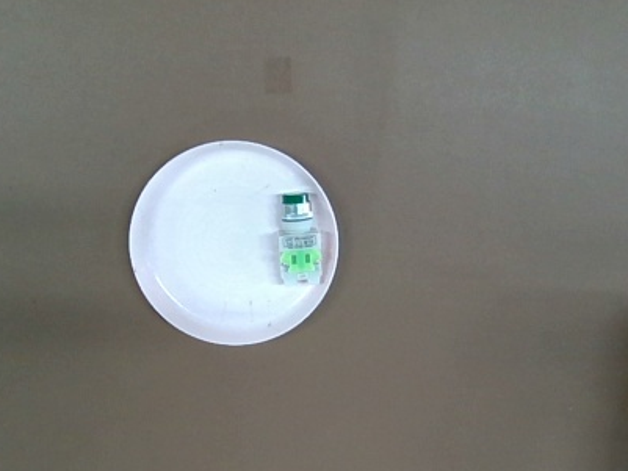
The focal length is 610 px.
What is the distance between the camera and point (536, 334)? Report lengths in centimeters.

59.2cm

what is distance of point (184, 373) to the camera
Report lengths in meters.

0.571m

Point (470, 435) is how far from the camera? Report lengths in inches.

23.8in

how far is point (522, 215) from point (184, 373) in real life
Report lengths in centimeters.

35.3cm

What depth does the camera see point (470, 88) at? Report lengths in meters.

0.549m

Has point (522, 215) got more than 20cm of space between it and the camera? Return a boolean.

true

